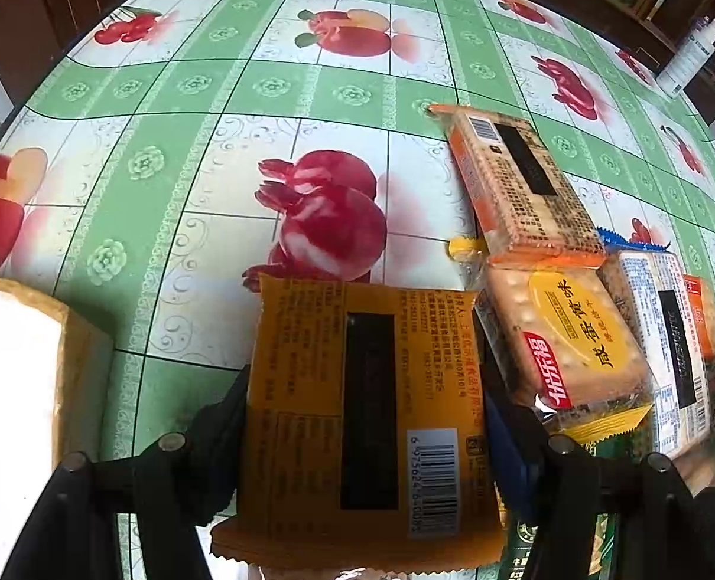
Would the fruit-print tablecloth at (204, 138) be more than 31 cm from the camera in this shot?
nope

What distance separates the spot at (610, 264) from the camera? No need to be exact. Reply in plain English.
Around 14 cm.

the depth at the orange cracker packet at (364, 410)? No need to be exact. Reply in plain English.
It's roughly 9 cm from the lens.

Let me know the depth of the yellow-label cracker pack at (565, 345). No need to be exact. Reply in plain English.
About 12 cm.

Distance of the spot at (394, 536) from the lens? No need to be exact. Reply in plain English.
Depth: 7 cm.

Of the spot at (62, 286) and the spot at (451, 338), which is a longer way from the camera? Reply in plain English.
The spot at (62, 286), I'd say.

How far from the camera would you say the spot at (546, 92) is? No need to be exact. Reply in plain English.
Around 24 cm.

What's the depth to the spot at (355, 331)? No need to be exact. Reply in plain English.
Roughly 11 cm from the viewpoint.

